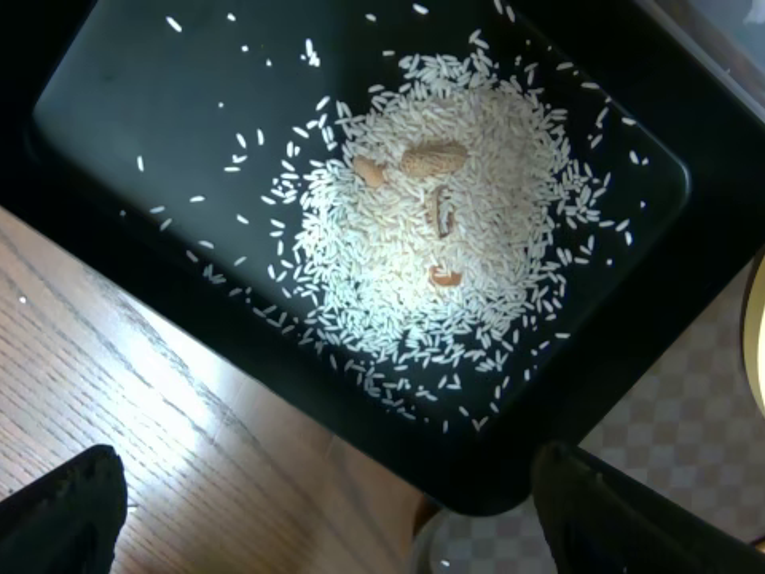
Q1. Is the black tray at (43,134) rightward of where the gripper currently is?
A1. nope

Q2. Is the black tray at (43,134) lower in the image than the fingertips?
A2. nope

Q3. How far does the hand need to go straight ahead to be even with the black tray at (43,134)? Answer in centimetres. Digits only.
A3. 15.1

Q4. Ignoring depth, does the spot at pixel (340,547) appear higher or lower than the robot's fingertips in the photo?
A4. lower

